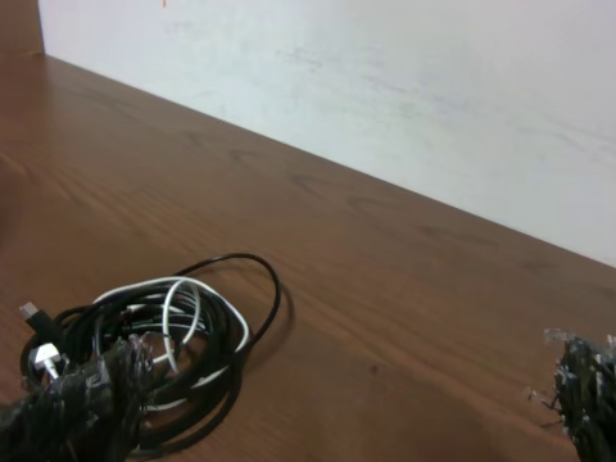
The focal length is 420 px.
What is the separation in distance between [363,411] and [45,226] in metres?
0.339

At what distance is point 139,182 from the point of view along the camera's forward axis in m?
0.517

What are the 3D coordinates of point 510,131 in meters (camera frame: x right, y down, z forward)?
(0.267, -0.131, 0.527)

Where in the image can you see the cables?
(179, 336)

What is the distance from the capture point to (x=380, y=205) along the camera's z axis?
56.9cm

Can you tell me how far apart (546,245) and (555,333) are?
0.656ft

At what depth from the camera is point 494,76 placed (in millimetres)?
513

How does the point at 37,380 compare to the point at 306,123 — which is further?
the point at 306,123

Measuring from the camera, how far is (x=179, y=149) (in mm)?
620

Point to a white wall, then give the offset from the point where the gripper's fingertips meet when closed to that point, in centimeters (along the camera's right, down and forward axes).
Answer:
(474,116), offset (21.7, -18.9, 44.8)

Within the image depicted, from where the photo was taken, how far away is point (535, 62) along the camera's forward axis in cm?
48.4

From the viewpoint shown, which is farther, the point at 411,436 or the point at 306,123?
the point at 306,123

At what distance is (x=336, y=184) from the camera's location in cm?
60.4

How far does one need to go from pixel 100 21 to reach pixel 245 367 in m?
0.802

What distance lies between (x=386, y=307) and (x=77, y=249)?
0.287 m

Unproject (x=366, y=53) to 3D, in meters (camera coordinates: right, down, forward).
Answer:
(0.084, -0.253, 0.586)

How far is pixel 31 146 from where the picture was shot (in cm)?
55.1

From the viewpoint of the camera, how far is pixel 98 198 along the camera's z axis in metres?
0.471
